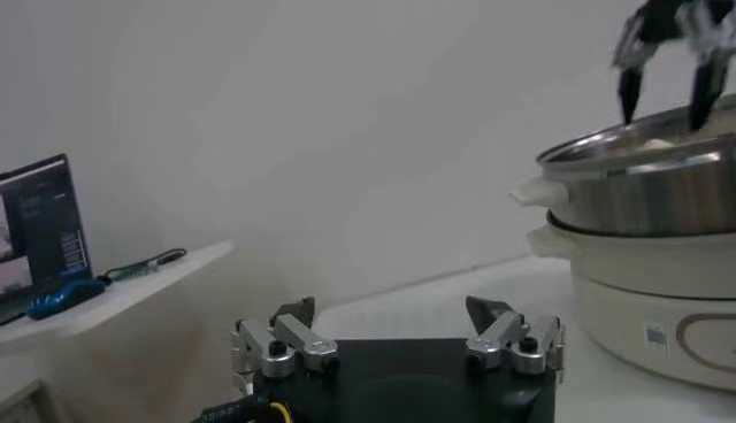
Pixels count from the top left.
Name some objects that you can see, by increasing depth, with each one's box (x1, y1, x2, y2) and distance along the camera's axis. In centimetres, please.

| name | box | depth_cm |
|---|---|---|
| stainless steel steamer pot | [512, 94, 736, 237] | 29.7 |
| white electric cooker | [512, 95, 736, 391] | 31.1 |
| blue computer mouse | [25, 279, 106, 320] | 50.6 |
| laptop | [0, 154, 92, 324] | 69.1 |

